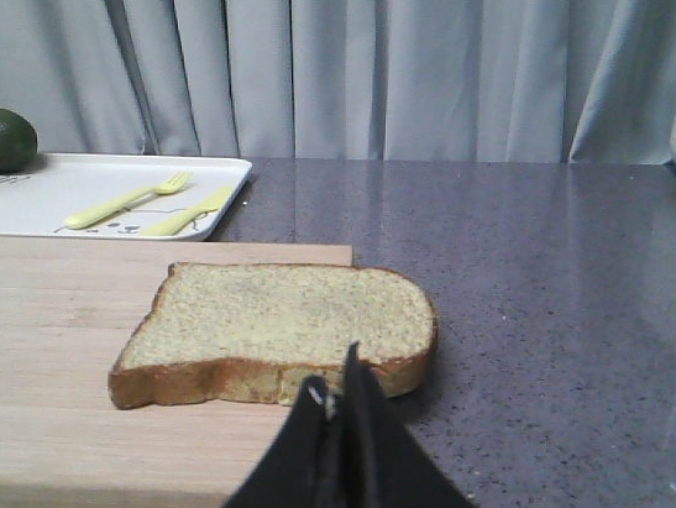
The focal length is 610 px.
(1) Depth comparison between the point at 230,260 and the point at 566,446: which is farther?
Solution: the point at 230,260
(2) Estimate how far the point at 481,98 lies from the point at 110,507 in the physical scene. [centimeters]
Solution: The distance is about 64.1 centimeters.
(3) What depth would a depth sensor at the camera report for the point at 612,25 (centimeters)?
Solution: That's 67.2 centimeters.
(4) Range to the point at 481,98 (centimeters)?
Solution: 73.7 centimeters, roughly.
